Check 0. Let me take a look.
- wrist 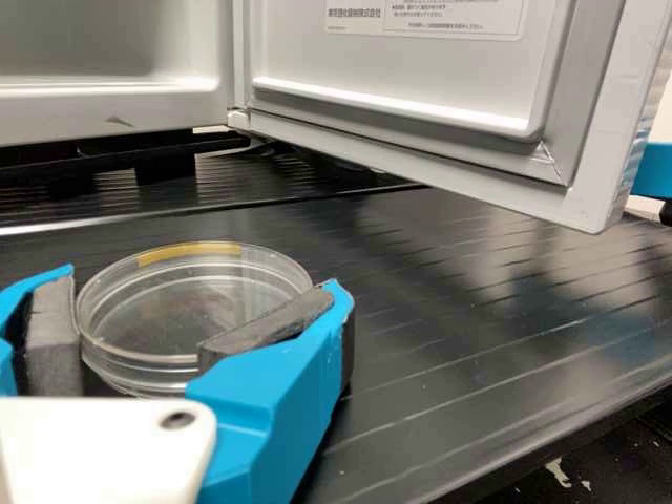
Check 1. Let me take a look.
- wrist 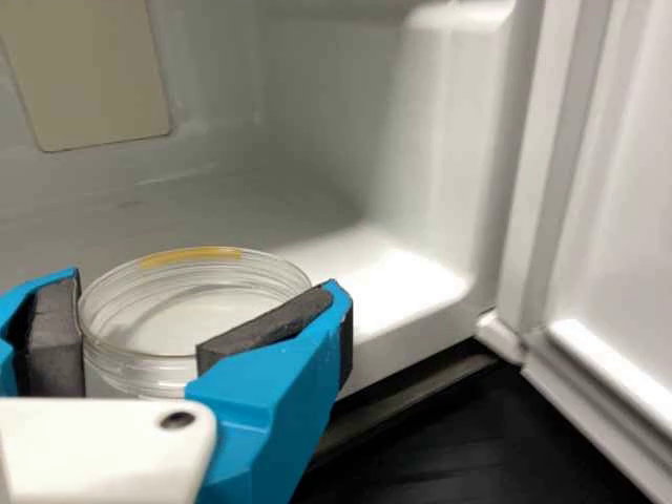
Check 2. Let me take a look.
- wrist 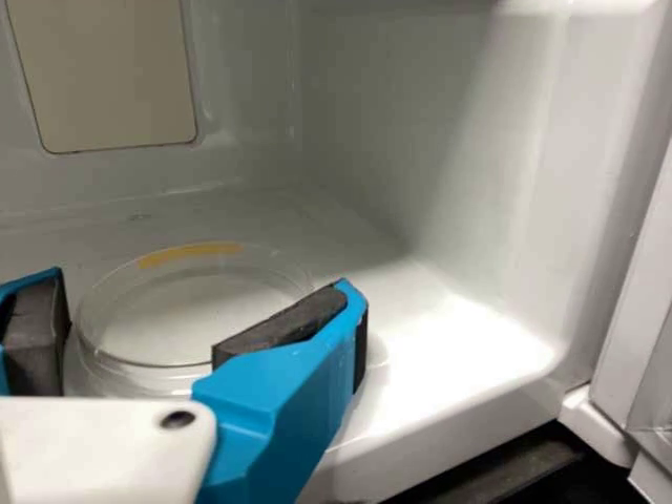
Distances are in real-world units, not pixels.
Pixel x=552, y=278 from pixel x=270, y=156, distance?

255 millimetres

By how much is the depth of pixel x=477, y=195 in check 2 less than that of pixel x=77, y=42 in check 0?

327 millimetres

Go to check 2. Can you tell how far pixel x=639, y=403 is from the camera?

189 millimetres

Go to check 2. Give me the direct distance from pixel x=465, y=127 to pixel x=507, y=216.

48 millimetres

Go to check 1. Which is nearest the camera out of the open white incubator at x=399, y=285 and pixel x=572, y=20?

Pixel x=572, y=20

